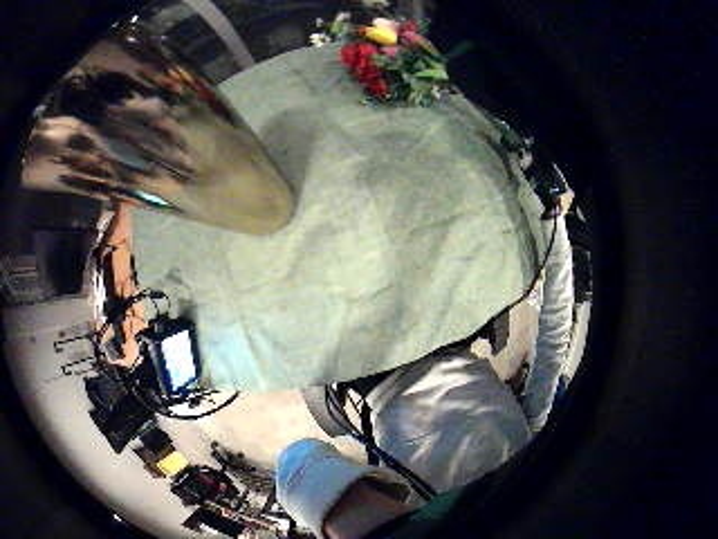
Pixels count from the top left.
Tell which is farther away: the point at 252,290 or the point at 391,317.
the point at 252,290
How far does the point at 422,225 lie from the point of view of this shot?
around 204 mm
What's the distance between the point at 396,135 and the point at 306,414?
around 1497 mm
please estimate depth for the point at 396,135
around 188 mm
